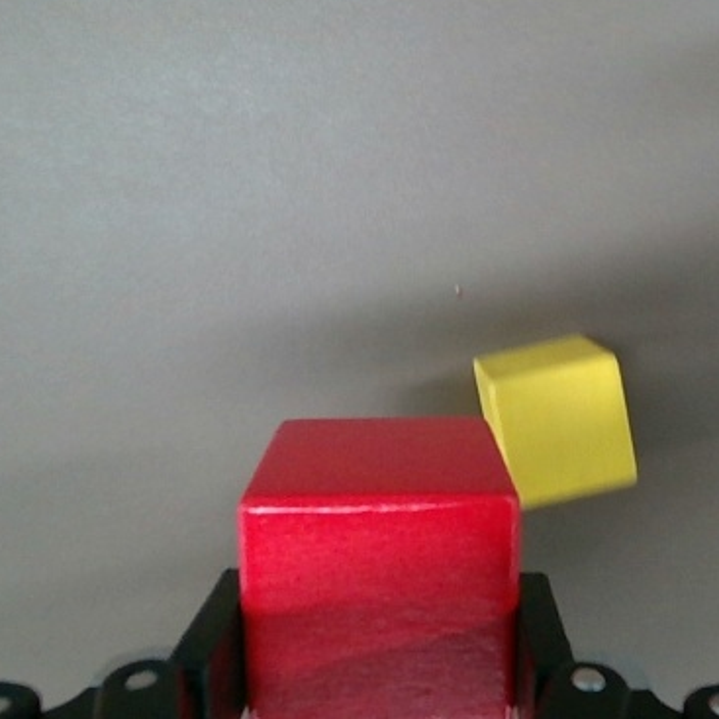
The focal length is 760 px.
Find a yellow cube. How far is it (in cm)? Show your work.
Position in the image: (553, 398)
Edge pixels: (540, 344), (574, 497)
Span in the image = √((574 − 540)² + (497 − 344)²) = 157 px
Real span ≈ 6.2 cm
Depth = focal length × real span / span in the image = 760 × 6.2 / 157 = 30.0 cm
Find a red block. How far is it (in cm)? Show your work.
Position in the image: (379, 526)
Edge pixels: (242, 581), (518, 576)
Span in the image = √((518 − 242)² + (581 − 576)²) = 276 px
Real span ≈ 5.0 cm
Depth = focal length × real span / span in the image = 760 × 5.0 / 276 = 13.8 cm
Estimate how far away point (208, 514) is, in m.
0.325
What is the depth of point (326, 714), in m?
0.141
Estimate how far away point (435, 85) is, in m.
0.304
